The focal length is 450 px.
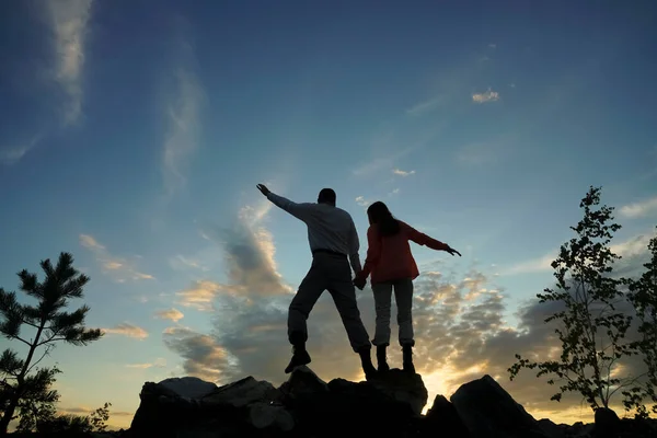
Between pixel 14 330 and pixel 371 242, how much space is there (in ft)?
57.8

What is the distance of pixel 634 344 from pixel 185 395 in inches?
405

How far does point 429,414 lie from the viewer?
5.92m

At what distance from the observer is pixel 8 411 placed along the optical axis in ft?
52.2

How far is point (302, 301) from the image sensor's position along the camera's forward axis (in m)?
6.96

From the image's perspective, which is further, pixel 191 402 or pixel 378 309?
pixel 378 309

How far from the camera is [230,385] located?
6.29 metres

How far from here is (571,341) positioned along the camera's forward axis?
10.9 metres

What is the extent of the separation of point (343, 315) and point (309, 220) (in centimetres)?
160

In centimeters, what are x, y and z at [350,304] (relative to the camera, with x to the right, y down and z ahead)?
(35, 134, 706)

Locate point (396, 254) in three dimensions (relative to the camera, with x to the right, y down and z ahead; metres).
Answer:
(1.15, 0.60, 7.59)

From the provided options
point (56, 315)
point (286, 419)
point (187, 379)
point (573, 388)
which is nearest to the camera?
point (286, 419)

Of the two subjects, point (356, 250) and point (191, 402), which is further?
point (356, 250)

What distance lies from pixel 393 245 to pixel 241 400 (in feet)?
11.3

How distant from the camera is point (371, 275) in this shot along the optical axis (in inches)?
303

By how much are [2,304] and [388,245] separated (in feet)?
60.0

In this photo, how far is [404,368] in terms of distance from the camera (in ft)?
23.4

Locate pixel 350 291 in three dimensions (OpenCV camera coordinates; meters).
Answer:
(0.35, 1.14, 7.09)

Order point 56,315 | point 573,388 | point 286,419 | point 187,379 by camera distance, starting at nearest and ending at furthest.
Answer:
1. point 286,419
2. point 187,379
3. point 573,388
4. point 56,315

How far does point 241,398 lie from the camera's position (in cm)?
595

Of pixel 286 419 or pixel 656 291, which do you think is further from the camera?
pixel 656 291

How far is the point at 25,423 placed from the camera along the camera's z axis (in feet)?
51.5

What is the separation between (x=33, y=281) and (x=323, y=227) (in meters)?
18.1
